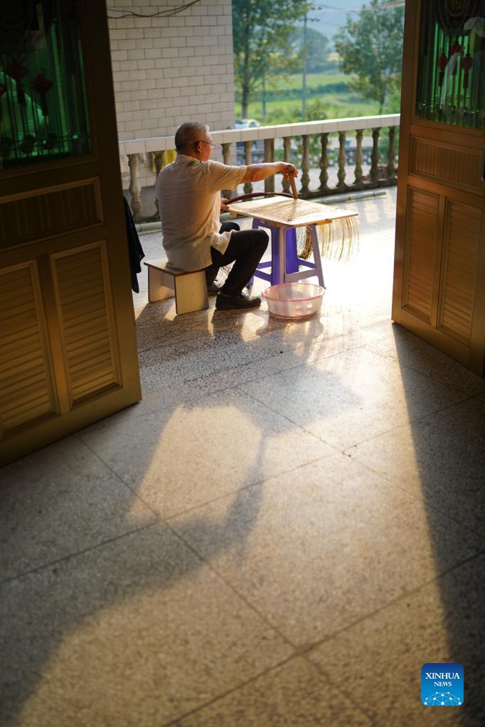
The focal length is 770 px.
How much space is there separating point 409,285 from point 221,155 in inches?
238

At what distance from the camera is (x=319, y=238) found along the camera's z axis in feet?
21.0

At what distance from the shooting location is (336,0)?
116ft

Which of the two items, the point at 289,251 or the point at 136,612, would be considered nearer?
the point at 136,612

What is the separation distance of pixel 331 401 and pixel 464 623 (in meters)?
1.64

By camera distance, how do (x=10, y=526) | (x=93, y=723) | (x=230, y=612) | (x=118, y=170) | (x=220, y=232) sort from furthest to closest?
1. (x=220, y=232)
2. (x=118, y=170)
3. (x=10, y=526)
4. (x=230, y=612)
5. (x=93, y=723)

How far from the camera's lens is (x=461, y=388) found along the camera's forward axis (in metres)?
4.02

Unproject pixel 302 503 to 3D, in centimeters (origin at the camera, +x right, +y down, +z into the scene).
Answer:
(24, 56, 305)

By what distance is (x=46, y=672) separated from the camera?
227 cm

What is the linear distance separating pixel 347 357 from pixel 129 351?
4.27 feet

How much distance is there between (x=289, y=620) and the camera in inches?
96.2

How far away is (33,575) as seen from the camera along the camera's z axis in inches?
106

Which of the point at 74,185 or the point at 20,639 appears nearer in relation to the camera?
the point at 20,639

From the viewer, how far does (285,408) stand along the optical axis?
3838mm

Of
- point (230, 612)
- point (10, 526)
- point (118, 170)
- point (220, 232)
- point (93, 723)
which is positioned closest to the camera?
point (93, 723)

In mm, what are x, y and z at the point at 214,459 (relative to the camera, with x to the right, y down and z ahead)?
(-125, 427, 3414)

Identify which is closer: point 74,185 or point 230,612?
point 230,612

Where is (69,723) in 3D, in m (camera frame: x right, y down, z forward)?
(-0.47, 0.98, 2.10)

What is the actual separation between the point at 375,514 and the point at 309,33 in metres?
34.9

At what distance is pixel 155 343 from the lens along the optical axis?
15.6 feet

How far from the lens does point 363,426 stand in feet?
12.0

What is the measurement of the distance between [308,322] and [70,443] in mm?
1968

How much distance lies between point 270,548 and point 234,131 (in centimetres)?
619
